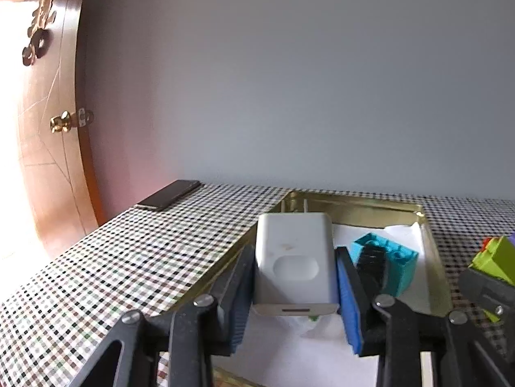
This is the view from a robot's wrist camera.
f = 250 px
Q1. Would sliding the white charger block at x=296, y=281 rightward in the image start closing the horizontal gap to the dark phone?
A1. no

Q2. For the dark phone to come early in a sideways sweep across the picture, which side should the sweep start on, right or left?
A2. left

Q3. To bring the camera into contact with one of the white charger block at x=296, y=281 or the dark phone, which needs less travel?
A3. the white charger block

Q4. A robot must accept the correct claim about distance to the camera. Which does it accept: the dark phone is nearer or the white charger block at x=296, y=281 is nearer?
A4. the white charger block is nearer

